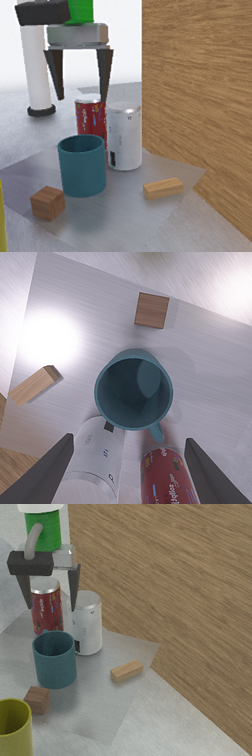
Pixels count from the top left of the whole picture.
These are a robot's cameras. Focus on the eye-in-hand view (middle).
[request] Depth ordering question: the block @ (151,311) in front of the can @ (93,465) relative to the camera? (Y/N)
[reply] N.
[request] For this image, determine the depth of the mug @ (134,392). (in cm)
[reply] 26.8 centimetres.
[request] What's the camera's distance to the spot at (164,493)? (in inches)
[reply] 8.1 inches.
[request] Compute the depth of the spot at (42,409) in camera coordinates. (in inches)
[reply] 11.2 inches.
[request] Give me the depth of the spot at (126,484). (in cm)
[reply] 30.7 centimetres.
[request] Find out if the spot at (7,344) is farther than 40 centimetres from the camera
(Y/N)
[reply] N.
